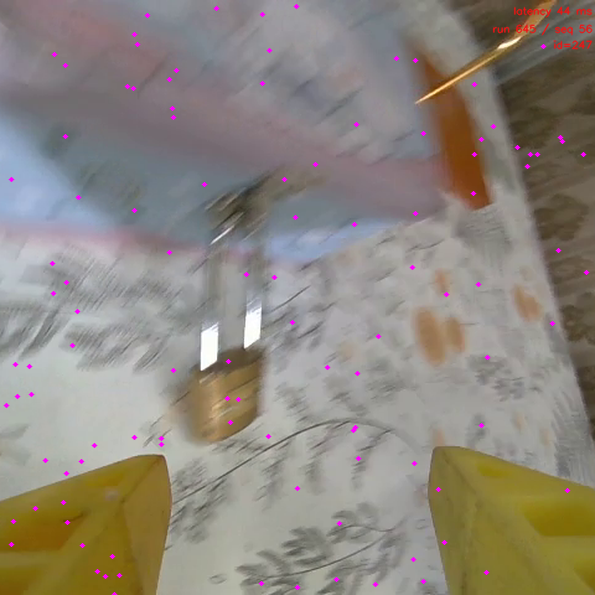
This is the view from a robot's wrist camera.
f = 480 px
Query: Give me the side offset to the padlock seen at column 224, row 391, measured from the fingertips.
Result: left 0.023 m
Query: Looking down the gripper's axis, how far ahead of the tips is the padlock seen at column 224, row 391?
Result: approximately 0.057 m
